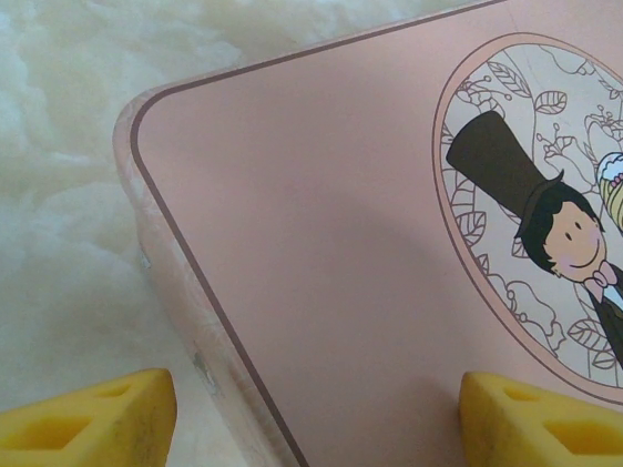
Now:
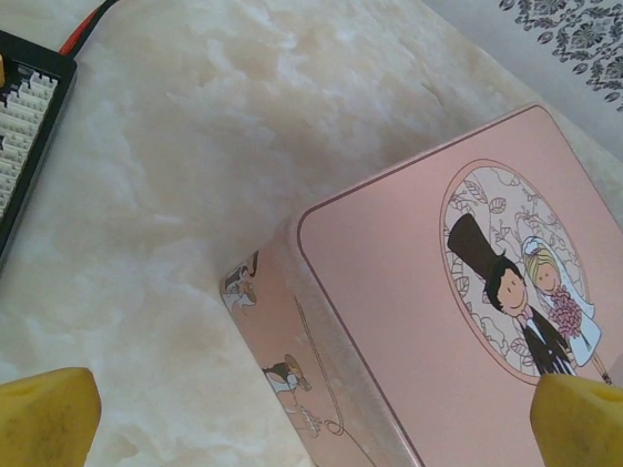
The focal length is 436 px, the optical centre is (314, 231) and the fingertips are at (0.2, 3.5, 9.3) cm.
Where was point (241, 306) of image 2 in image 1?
[148, 271]
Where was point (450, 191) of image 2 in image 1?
[459, 76]
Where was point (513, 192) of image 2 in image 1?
[583, 84]
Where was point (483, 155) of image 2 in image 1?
[527, 28]
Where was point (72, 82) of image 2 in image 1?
out of view
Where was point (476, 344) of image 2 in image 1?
[495, 328]
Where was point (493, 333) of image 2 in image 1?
[532, 309]
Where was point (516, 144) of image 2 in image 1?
[590, 17]
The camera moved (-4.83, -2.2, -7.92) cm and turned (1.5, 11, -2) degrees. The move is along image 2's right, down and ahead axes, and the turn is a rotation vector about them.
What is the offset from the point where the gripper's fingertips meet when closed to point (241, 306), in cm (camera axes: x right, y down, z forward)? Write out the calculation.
Match in image 1: (148, 271)
Lens distortion: small
Without the rotation = (148, 271) rotated by (-1.5, -11, 2) degrees = (41, 279)
Parallax in x = 41 - 241 = -200 px
Pixels from centre = 41 - 314 = -273 px
Depth = (focal length * move right - pixels from centre * move ahead) / parallax = (436 * (-4.83) - (-273) * (-7.92)) / (-200) = (-2105.88 - 2162.16) / (-200) = -4268.04 / (-200) = 21.3 cm
Right of the camera = (x - centre x) * depth / focal length = (241 - 314) * 21.3 / 436 = -3.6 cm
Down from the camera = (y - centre y) * depth / focal length = (306 - 231) * 21.3 / 436 = 3.7 cm
From the fingertips = (right, down, depth) - fingertips = (-3.6, 3.7, 21.3) - (0.2, 3.5, 9.3) = (-3.8, 0.2, 12.0) cm
Would the fingertips close on that exact spot? no
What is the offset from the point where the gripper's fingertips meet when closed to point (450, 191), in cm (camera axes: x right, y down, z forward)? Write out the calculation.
Match in image 1: (459, 76)
Lens distortion: small
Without the rotation = (459, 76) rotated by (-1.5, -11, 2) degrees = (375, 99)
Parallax in y = 99 - 191 = -92 px
Pixels from centre = 99 - 231 = -132 px
Depth = (focal length * move down - pixels from centre * move ahead) / parallax = (436 * (-2.2) - (-132) * (-7.92)) / (-92) = (-959.2 - 1045.44) / (-92) = -2004.64 / (-92) = 21.8 cm
Right of the camera = (x - centre x) * depth / focal length = (450 - 314) * 21.8 / 436 = 6.8 cm
Down from the camera = (y - centre y) * depth / focal length = (191 - 231) * 21.8 / 436 = -2.0 cm
From the fingertips = (right, down, depth) - fingertips = (6.8, -2.0, 21.8) - (0.2, 3.5, 9.3) = (6.6, -5.5, 12.5) cm
Would the fingertips close on that exact spot? no
